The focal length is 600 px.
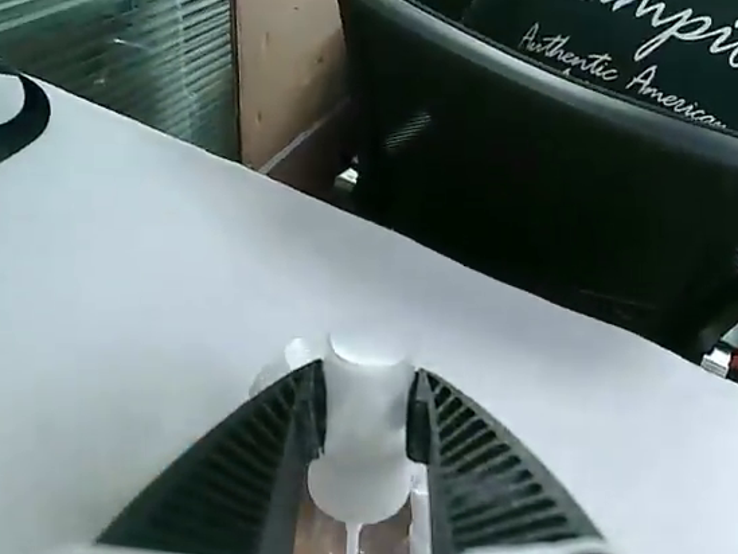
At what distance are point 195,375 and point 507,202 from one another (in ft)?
1.048

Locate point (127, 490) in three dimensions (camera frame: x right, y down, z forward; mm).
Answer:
(-143, 126, 363)

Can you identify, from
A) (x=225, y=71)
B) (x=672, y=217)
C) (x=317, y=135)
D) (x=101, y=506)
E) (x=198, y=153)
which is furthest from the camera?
(x=317, y=135)

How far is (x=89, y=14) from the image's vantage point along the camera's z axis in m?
0.943

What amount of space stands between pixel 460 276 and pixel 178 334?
0.788ft

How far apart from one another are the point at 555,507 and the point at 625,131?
0.379 m

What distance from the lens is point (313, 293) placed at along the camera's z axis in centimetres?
49.7

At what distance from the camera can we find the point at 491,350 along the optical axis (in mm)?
476

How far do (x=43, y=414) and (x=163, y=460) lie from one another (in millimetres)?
84

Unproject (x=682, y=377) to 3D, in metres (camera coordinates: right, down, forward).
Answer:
(0.253, 0.081, 0.481)

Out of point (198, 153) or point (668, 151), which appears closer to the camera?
point (668, 151)

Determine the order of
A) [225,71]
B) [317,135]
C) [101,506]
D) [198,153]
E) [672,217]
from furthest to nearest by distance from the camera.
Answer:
[317,135], [225,71], [198,153], [672,217], [101,506]

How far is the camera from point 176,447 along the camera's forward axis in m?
0.387

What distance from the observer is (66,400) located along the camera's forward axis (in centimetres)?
40.2

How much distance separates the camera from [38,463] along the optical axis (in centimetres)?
36.9

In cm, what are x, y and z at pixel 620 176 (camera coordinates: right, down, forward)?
(19.1, -7.6, 45.6)

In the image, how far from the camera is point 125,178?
1.879 feet

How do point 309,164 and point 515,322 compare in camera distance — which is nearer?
point 515,322

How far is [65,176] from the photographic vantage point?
56.3cm

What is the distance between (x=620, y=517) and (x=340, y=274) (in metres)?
0.277

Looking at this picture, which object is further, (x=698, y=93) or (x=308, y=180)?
(x=308, y=180)

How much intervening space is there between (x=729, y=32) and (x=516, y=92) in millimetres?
372

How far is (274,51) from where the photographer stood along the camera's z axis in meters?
1.264
